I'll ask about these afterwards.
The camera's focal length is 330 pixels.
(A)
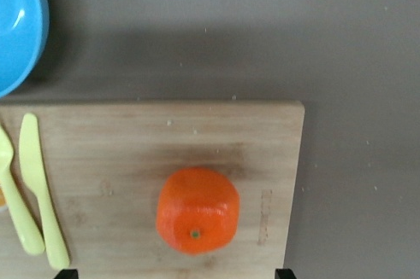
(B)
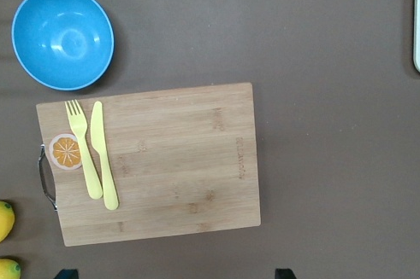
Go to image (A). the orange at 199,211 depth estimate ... 0.26 metres
